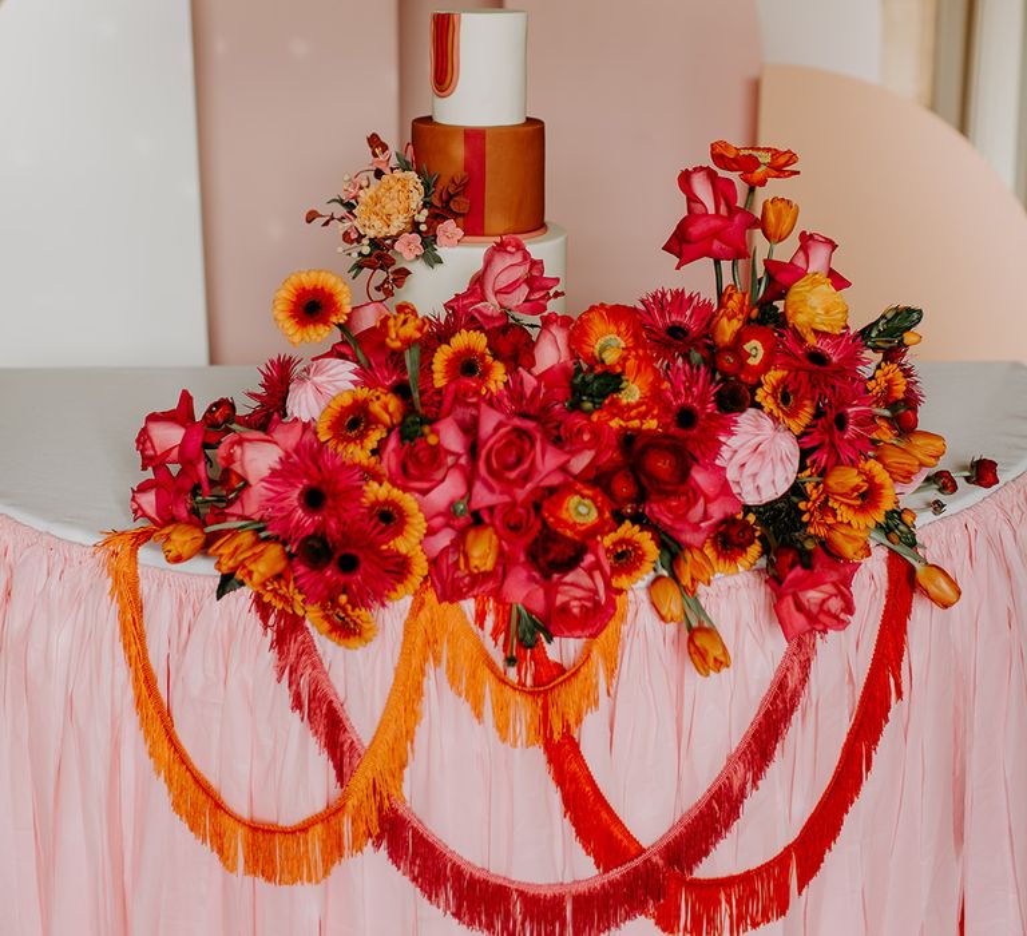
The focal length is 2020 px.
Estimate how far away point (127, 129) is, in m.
3.06
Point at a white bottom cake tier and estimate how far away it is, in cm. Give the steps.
Position in the image: (470, 264)
Endpoints: (396, 293), (566, 249)
Span in pixels = sqrt((566 - 396)^2 + (293 - 249)^2) = 176 px
Real span ≈ 21.6 cm
Depth = focal length * real span / span in pixels = 2020 * 21.6 / 176 = 247.9 cm
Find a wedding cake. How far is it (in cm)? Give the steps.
Position in the image: (484, 149)
Endpoints: (466, 288), (479, 12)
Span in pixels = sqrt((479 - 466)^2 + (288 - 12)^2) = 276 px
Real span ≈ 34.0 cm
Depth = focal length * real span / span in pixels = 2020 * 34.0 / 276 = 248.8 cm
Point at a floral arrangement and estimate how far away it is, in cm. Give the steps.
Position in the image: (560, 432)
Endpoints: (146, 465), (982, 459)
Span in pixels = sqrt((982 - 146)^2 + (465 - 459)^2) = 836 px
Real span ≈ 84.8 cm
Depth = focal length * real span / span in pixels = 2020 * 84.8 / 836 = 204.9 cm
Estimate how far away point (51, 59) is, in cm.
299.0
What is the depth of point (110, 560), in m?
2.12
